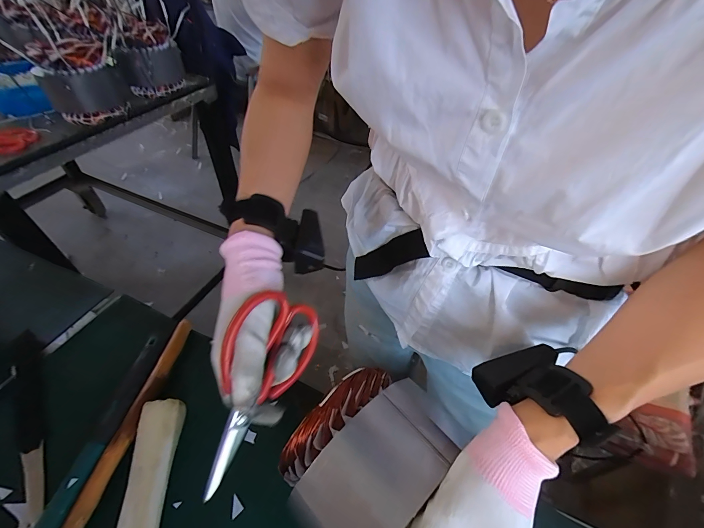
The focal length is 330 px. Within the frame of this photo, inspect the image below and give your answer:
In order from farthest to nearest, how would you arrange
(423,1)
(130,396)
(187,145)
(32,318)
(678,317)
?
(187,145), (32,318), (130,396), (678,317), (423,1)

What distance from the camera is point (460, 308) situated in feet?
1.059

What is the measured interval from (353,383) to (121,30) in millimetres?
924

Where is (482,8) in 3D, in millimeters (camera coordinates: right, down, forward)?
(60, -117, 151)

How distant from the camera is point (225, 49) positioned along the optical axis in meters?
1.525

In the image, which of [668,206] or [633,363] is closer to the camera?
[668,206]

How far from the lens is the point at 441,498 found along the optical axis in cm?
21.7

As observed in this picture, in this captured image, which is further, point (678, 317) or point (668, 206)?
point (678, 317)

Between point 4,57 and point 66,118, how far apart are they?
22.6cm

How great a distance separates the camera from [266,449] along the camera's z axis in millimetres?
364

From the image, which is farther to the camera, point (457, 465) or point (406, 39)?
point (457, 465)

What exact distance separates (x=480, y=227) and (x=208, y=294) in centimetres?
106.0

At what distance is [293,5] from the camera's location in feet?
0.851

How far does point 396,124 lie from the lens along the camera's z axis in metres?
0.212

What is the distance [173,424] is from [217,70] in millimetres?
1551

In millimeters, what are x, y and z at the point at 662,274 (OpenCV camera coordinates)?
(229, 8, 242)

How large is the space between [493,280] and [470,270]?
0.022 meters

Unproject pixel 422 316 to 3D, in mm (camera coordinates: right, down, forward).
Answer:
(72, 54, 335)

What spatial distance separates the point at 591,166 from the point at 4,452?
596mm

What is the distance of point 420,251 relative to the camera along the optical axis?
311mm

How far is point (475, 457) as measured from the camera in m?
0.223

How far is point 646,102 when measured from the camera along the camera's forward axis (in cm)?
13.9

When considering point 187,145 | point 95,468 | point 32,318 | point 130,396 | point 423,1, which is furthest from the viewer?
point 187,145
